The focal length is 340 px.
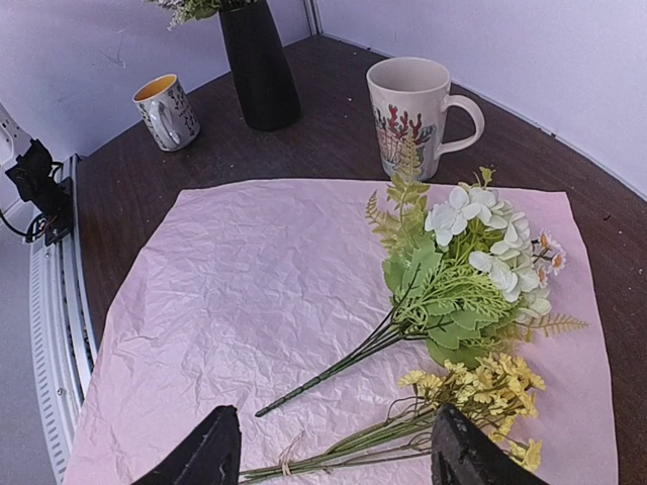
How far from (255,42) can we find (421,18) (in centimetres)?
34.1

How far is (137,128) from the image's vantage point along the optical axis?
66.2 centimetres

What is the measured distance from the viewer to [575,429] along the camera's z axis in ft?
0.716

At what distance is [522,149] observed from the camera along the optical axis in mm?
436

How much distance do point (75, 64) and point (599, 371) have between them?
3.375 feet

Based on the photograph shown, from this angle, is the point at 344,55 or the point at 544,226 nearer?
the point at 544,226

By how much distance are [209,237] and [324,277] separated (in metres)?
0.159

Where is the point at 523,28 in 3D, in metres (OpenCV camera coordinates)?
(0.299, -0.324, 0.398)

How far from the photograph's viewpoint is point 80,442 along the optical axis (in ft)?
0.868

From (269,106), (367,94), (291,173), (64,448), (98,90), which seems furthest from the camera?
(98,90)

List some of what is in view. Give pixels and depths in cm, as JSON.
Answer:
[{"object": "paper", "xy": [233, 294], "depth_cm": 36.0}]

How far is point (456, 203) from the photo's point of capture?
253 mm

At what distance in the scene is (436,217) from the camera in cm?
28.2

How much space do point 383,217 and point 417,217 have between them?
0.064m

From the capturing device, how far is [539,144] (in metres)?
0.436

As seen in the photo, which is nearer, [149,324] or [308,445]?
[308,445]

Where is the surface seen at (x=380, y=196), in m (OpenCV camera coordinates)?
(0.064, -0.053, 0.414)

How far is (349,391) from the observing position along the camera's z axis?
11.24 inches
